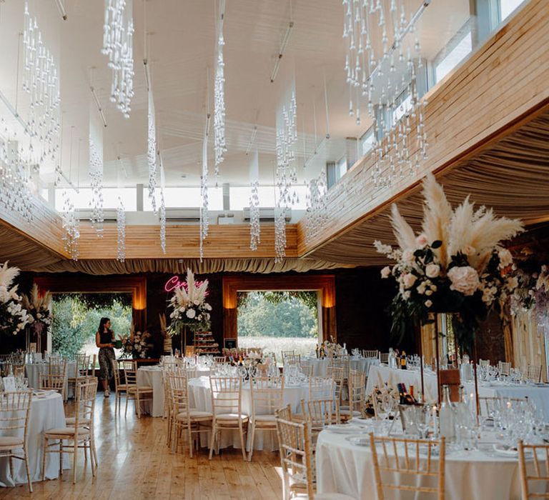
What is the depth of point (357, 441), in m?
4.50
